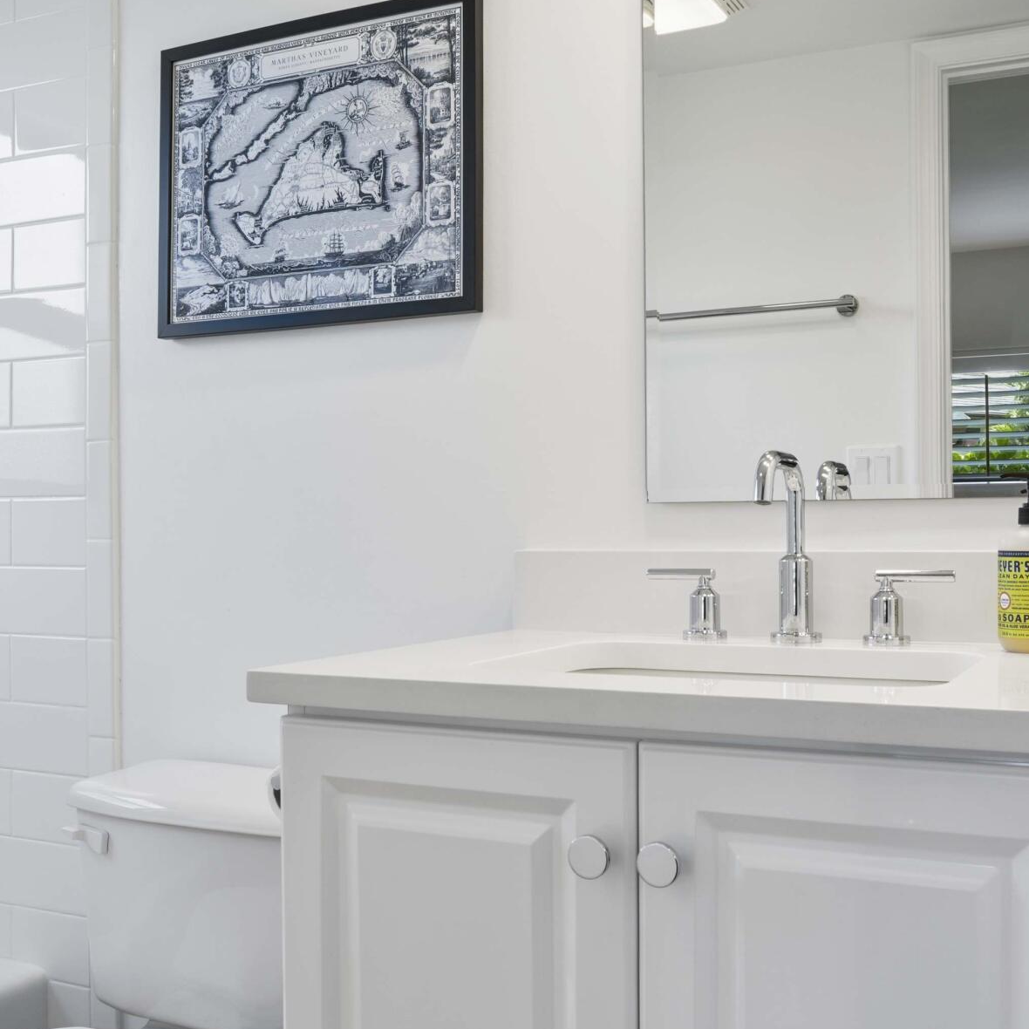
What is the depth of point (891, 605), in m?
1.367
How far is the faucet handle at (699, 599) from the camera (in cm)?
150.3
